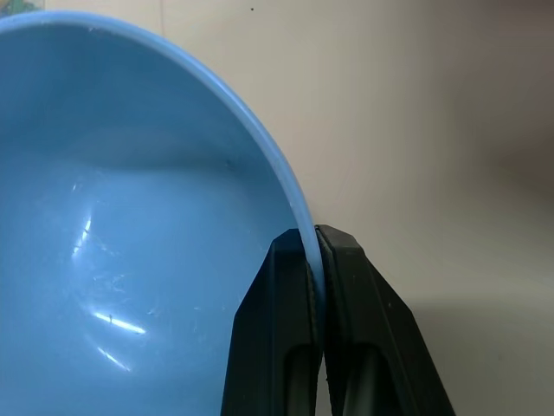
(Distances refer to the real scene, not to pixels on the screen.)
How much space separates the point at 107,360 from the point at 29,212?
0.06 m

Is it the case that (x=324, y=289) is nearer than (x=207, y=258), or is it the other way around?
(x=324, y=289)

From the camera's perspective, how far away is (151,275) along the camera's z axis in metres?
0.13

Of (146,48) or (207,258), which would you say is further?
(207,258)

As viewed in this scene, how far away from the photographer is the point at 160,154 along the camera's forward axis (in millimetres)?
114

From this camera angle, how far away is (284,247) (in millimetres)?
74

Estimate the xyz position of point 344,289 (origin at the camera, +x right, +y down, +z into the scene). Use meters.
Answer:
(0.013, 0.015, 0.066)

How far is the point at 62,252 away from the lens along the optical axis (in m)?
0.13

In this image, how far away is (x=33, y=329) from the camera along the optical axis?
13.2 centimetres

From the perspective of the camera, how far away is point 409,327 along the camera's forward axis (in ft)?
0.21

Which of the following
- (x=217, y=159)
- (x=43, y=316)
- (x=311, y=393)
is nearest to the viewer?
(x=311, y=393)

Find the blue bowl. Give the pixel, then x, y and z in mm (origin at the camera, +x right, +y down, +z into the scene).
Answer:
[131,225], at (-55, 6, 128)

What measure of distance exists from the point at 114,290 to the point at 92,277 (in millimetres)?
11

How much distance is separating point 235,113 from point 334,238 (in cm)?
3.4

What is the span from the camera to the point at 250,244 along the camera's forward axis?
0.368 feet

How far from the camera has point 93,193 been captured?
12.6 centimetres

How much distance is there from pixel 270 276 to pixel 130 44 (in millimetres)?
55

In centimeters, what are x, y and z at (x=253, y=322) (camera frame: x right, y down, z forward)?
(-0.4, 2.1, 6.3)
